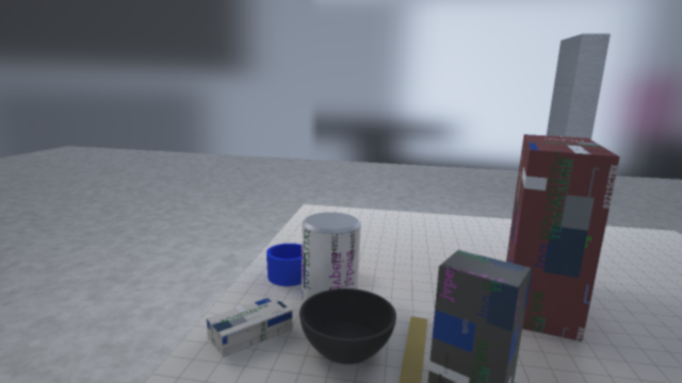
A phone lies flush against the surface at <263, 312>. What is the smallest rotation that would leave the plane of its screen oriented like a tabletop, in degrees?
0 degrees.
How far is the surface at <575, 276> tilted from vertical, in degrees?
0 degrees.
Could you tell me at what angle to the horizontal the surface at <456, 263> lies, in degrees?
1 degree.
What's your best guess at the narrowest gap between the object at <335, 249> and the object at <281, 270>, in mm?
19 millimeters.
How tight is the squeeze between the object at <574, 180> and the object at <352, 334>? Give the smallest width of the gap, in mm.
144 millimeters.
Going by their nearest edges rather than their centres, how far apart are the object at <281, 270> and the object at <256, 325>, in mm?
69 millimeters.
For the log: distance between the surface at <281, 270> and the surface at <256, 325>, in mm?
131 millimeters.
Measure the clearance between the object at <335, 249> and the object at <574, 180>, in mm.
180 millimeters.
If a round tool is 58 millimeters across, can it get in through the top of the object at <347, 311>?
Yes.
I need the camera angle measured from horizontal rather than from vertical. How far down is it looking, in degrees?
15 degrees.
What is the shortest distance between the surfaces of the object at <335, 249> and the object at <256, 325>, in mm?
40 millimeters.
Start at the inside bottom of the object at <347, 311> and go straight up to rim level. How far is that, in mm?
34 millimeters.
